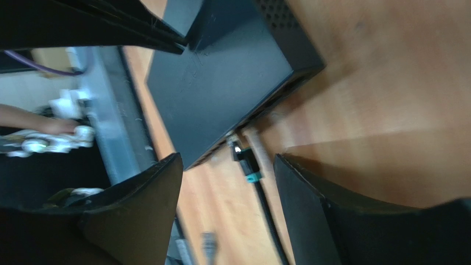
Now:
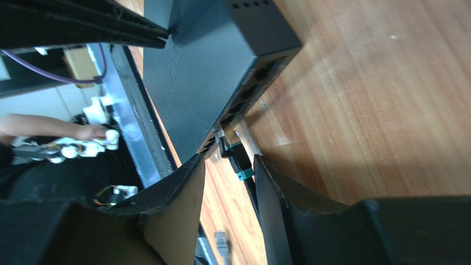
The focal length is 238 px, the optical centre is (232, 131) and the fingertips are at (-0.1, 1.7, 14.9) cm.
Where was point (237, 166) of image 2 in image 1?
[249, 169]
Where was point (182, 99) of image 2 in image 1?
[196, 103]
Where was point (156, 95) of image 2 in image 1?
[162, 96]
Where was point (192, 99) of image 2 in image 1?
[208, 103]
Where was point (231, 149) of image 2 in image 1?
[243, 152]
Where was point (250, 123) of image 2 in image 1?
[260, 130]
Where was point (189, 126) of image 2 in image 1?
[199, 129]
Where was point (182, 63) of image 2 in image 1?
[203, 69]
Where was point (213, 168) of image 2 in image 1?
[209, 170]
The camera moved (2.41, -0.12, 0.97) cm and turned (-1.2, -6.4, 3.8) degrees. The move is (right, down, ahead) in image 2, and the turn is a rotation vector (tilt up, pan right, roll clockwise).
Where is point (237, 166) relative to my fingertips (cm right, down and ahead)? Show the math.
Same point in image 1: (249, 169)
Lens distortion: small
Without the rotation = (249, 169) rotated by (1.2, 6.4, -3.8) degrees = (278, 162)
Parallax in x = 278 - 237 = 41 px
Pixels from centre = 278 - 232 = 46 px
Depth = (focal length * move right - pixels from centre * move ahead) / parallax = (238 * 2.41 - 46 * 0.97) / 41 = (573.58 - 44.62) / 41 = 528.96 / 41 = 12.9 cm
Right of the camera = (x - centre x) * depth / focal length = (237 - 232) * 12.9 / 238 = 0.3 cm
Down from the camera = (y - centre y) * depth / focal length = (166 - 131) * 12.9 / 238 = 1.9 cm
From the fingertips = (right, down, depth) - fingertips = (0.3, 1.9, 12.9) - (-0.1, 1.7, 14.9) = (0.4, 0.2, -2.0) cm
Between the fingers? maybe
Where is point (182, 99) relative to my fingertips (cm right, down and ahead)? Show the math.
Same point in image 1: (196, 103)
Lens distortion: small
Without the rotation = (196, 103) rotated by (1.2, 6.4, -3.8) degrees = (221, 100)
Parallax in x = 221 - 182 = 39 px
Pixels from centre = 221 - 232 = -11 px
Depth = (focal length * move right - pixels from centre * move ahead) / parallax = (238 * 2.41 - (-11) * 0.97) / 39 = (573.58 - (-10.67)) / 39 = 584.25 / 39 = 15.0 cm
Right of the camera = (x - centre x) * depth / focal length = (182 - 232) * 15.0 / 238 = -3.2 cm
Down from the camera = (y - centre y) * depth / focal length = (99 - 131) * 15.0 / 238 = -2.0 cm
From the fingertips = (right, down, depth) - fingertips = (-3.2, -2.0, 15.0) - (-0.1, 1.7, 14.9) = (-3.1, -3.7, 0.1) cm
Between the fingers? no
